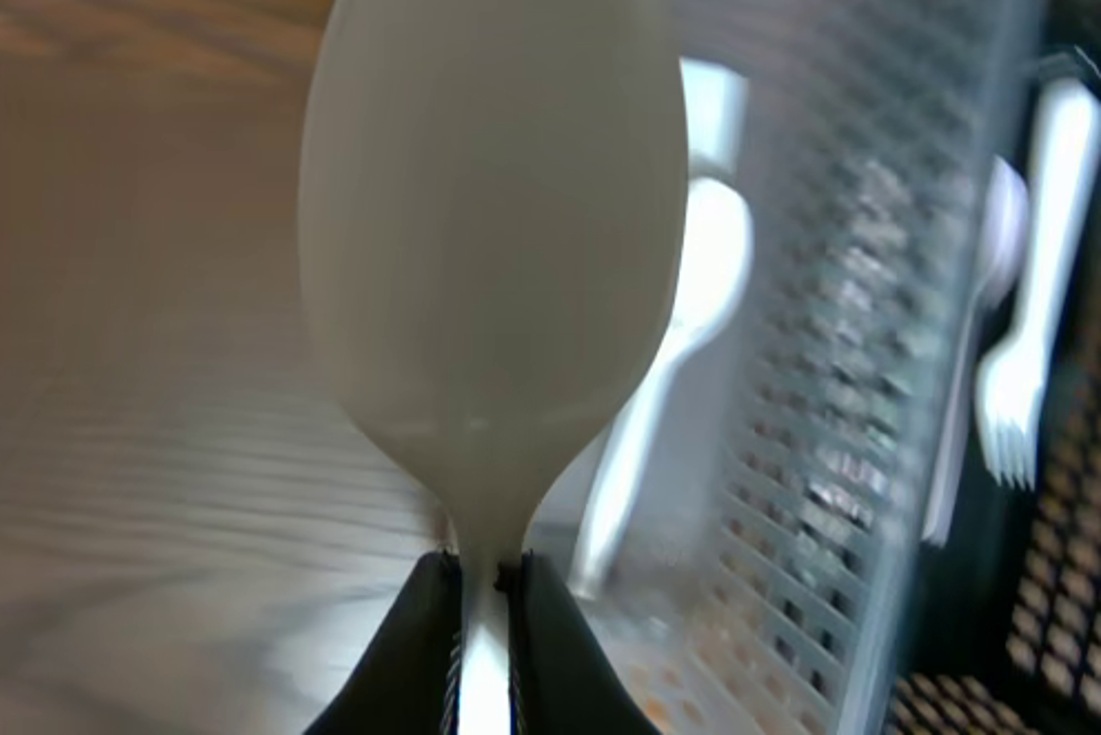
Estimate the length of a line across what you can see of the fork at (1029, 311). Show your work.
Actual span: about 16.2 cm
Edges: (996, 479), (1075, 80)
Span in the image = sqrt((1075 - 996)^2 + (479 - 80)^2) = 407 px
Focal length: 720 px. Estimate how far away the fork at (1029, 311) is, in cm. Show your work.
Depth = focal length * actual span / span in the image = 720 * 16.2 / 407 = 28.7 cm
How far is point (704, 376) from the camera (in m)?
0.289
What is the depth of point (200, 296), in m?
0.260
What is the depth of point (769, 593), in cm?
25.4
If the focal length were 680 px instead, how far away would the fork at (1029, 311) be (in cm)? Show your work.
Depth = focal length * actual span / span in the image = 680 * 16.2 / 407 = 27.1 cm
